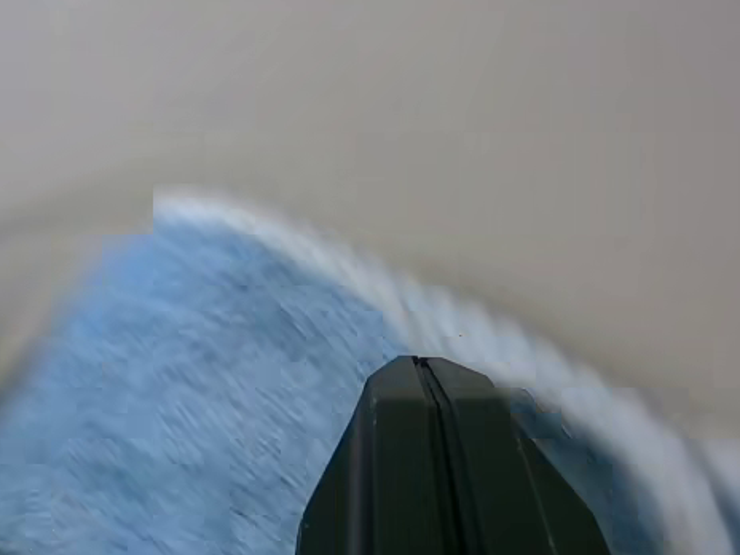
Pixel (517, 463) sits 6.7 centimeters from the camera.
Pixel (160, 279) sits 12.8 centimeters from the camera.
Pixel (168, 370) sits 11.3 centimeters from the camera.
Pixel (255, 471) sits 10.0 centimeters from the camera.
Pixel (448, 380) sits 8.0 centimeters from the camera.
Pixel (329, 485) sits 6.7 centimeters from the camera.
